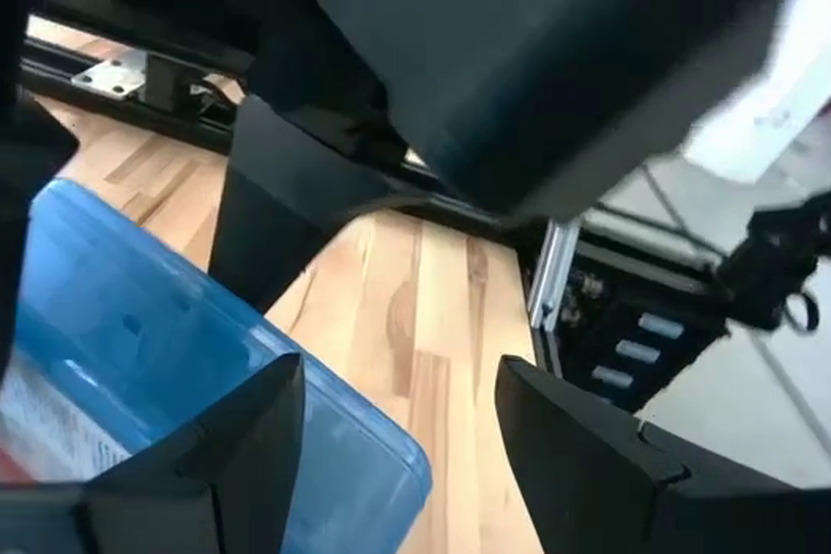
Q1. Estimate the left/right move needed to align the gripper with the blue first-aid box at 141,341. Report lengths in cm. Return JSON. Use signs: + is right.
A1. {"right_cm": -6.3}

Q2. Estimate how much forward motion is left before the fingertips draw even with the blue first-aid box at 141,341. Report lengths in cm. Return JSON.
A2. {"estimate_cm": 1.8}

